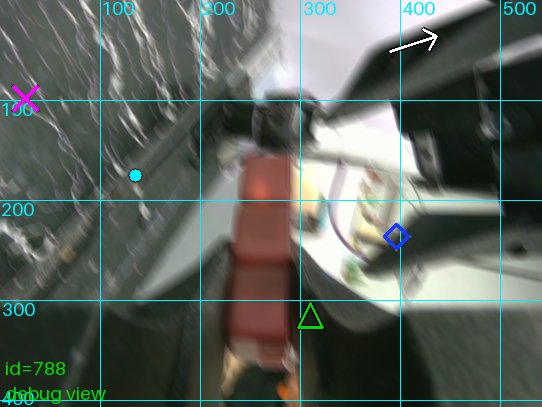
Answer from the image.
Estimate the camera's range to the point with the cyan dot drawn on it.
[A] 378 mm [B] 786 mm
A
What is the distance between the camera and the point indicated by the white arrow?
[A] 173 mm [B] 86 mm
A
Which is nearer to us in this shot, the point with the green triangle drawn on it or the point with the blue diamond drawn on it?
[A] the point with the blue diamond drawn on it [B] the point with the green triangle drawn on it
B
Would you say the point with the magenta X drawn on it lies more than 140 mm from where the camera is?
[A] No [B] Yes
B
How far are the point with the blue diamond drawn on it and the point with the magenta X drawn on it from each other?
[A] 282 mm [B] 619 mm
A
